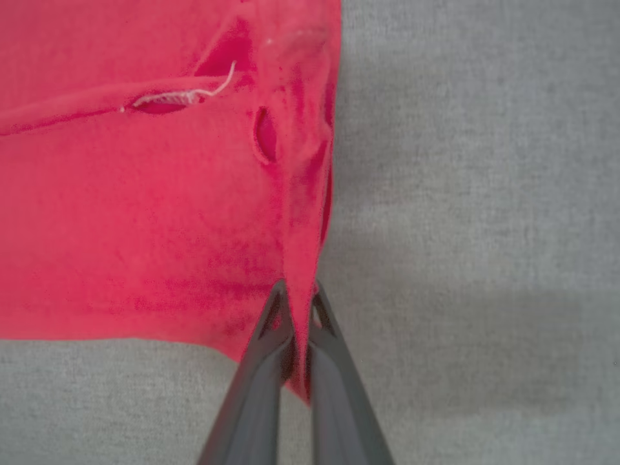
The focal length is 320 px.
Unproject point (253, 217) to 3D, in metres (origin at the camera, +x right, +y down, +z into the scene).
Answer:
(-0.020, -0.005, 0.113)

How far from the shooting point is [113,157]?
12.1 cm

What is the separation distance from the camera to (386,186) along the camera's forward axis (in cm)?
11.9

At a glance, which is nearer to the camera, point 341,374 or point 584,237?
point 341,374

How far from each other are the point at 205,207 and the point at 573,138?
5.28 inches

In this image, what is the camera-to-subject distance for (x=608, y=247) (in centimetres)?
11.3

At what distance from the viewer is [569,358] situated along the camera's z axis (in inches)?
4.47

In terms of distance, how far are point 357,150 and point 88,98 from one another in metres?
0.109

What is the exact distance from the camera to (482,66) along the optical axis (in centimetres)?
11.9

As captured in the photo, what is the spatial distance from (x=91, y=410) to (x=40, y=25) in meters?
0.170

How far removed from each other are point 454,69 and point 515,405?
12.4cm

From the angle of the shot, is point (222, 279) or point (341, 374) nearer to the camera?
point (341, 374)

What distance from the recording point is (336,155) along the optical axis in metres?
0.120

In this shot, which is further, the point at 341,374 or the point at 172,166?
the point at 172,166

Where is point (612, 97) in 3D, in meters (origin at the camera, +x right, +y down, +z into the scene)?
(0.109, -0.049, 0.116)

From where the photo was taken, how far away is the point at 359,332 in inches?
4.76

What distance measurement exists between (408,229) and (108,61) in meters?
0.136

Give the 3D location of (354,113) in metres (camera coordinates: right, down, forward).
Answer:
(0.017, -0.045, 0.121)

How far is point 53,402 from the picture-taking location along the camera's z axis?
0.133m

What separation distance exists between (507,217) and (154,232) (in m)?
0.131

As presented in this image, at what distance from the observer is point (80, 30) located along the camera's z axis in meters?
0.121
